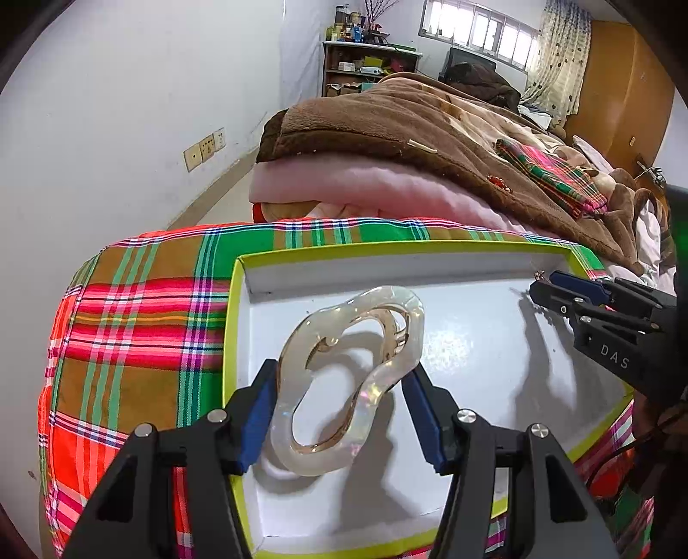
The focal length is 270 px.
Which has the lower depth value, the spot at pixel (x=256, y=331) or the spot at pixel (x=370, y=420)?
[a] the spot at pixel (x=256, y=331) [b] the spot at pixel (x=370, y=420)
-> [b] the spot at pixel (x=370, y=420)
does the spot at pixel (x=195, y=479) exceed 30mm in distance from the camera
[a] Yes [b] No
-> [a] Yes
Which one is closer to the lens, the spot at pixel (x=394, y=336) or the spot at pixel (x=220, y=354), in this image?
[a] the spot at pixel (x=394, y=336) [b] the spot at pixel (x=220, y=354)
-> [a] the spot at pixel (x=394, y=336)
